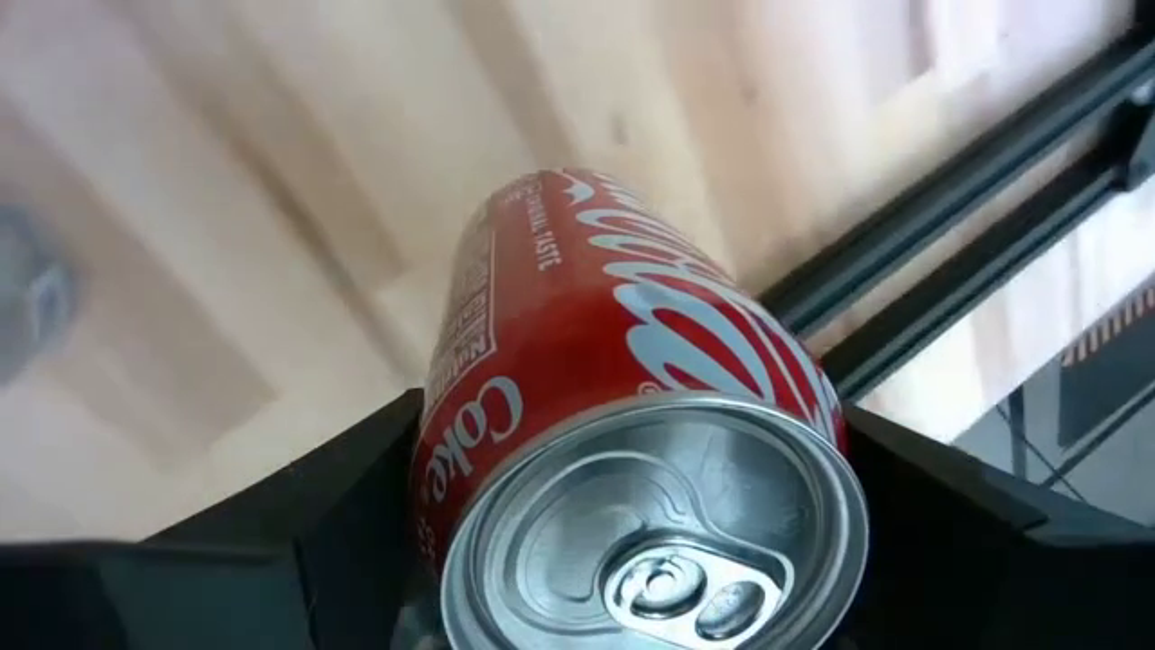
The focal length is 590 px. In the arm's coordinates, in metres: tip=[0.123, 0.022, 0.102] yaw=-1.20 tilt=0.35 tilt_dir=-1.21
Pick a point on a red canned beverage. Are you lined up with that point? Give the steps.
Red canned beverage: pixel (639, 506)
Where the gripper would land: (493, 263)
Error right in the picture ≈ -0.014 m (measured in the arm's xy plane; from this camera angle, the point appears right of the landing spot)
Error up in the picture ≈ 0.009 m (measured in the arm's xy plane; from this camera angle, the point appears below the landing spot)
Picture right, in the arm's axes = (cos(yaw), sin(yaw)) = (cos(-1.20), sin(-1.20)) = (0.362, -0.932)
Picture up, in the arm's axes = (-sin(yaw), cos(yaw)) = (0.932, 0.362)
Move = error right * picture right + error up * picture up = -0.014 * (0.362, -0.932) + 0.009 * (0.932, 0.362) = (0.003, 0.016) m
New position = tip + move = (0.123, 0.022) + (0.003, 0.016) = (0.126, 0.038) m
Distance to move = sqrt(0.003^2 + 0.016^2) = 0.016 m
Lined up (within 0.02 m)? 0.016 < 0.02, so yes
